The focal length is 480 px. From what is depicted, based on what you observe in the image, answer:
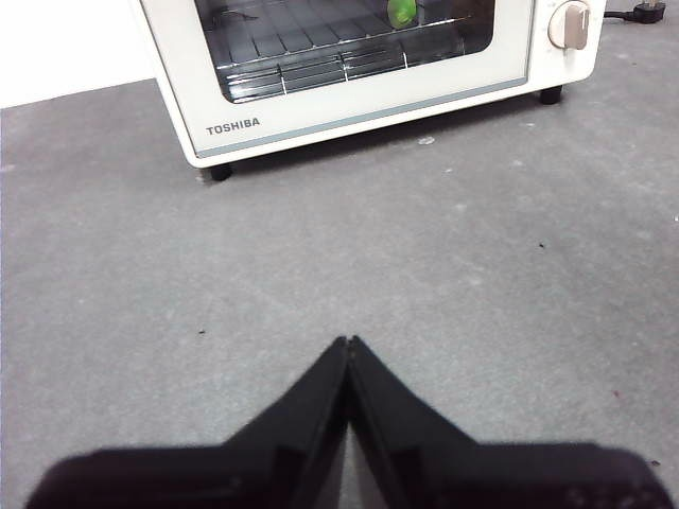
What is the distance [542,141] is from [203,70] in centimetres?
27.8

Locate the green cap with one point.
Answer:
[402,12]

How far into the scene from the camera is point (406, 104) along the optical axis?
0.408m

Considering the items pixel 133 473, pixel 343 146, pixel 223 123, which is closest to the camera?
pixel 133 473

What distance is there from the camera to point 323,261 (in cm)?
32.4

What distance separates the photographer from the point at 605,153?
1.262 ft

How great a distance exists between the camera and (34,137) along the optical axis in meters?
0.560

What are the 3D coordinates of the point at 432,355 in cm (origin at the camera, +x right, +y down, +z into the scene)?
(4.5, 5.3, 25.4)

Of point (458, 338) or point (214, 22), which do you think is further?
point (214, 22)

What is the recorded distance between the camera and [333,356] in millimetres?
114

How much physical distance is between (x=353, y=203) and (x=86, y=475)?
1.080 ft

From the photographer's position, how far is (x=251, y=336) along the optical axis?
0.917 ft

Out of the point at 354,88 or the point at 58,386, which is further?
the point at 354,88

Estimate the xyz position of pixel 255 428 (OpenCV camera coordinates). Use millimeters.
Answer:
(-16, 30, 84)

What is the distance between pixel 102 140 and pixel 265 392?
40.9cm

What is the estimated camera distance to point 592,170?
1.208ft

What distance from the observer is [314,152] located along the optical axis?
44.6 cm

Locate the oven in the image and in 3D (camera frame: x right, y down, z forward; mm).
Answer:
(350, 111), at (2, -119, 400)

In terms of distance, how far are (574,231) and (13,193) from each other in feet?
1.596
